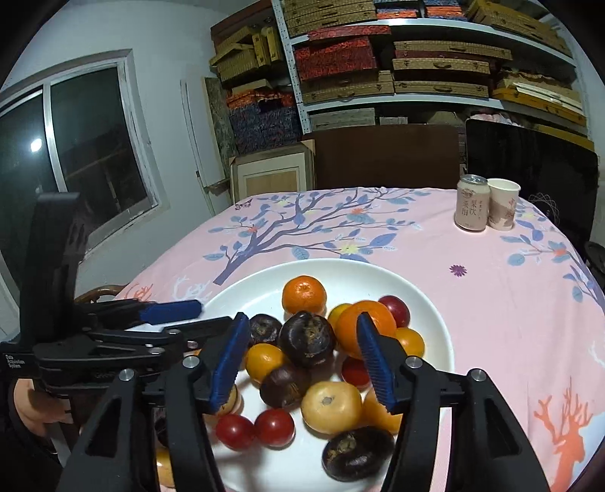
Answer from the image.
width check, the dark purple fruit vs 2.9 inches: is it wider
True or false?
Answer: false
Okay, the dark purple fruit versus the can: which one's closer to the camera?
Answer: the dark purple fruit
